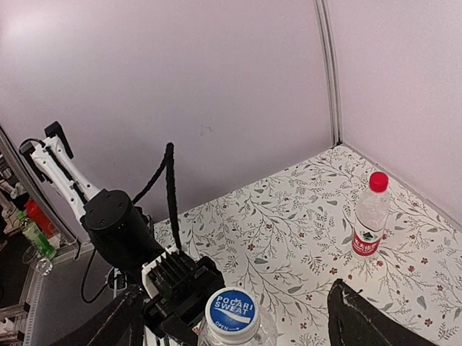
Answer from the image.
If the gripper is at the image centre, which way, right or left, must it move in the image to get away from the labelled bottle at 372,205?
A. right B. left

B

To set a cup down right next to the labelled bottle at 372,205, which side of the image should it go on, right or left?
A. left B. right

B

